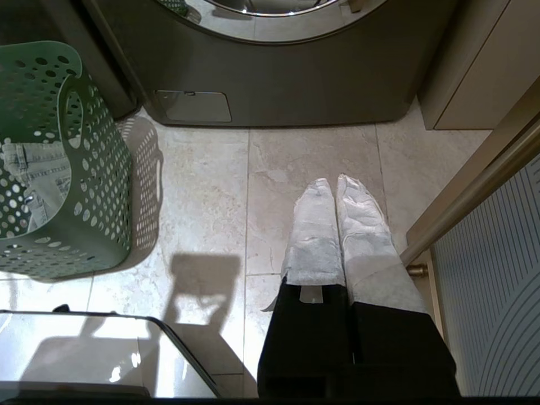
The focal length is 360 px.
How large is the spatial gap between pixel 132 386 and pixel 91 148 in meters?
0.397

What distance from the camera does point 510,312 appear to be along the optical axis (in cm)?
43.3

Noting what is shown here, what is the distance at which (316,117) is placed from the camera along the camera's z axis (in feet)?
2.944

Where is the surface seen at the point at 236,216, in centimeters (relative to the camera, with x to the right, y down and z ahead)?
(-7.6, 3.3, 86.3)

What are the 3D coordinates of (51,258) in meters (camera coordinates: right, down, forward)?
(-0.381, 0.098, 0.670)

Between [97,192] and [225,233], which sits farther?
[225,233]

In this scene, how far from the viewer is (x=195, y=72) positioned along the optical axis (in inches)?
30.55

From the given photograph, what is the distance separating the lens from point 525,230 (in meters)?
0.405

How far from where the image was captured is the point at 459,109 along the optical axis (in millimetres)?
831

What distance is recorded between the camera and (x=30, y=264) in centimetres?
69.0

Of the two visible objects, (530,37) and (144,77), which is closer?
(530,37)

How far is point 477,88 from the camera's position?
2.498ft

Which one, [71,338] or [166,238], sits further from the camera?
[166,238]

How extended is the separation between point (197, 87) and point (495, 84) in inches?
25.80

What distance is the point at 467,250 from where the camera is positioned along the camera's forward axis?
0.551 meters

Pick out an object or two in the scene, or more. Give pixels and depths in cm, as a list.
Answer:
- basket (100, 168): 69.7 cm

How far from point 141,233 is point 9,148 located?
31.7 centimetres

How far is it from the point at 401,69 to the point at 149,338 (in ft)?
2.273
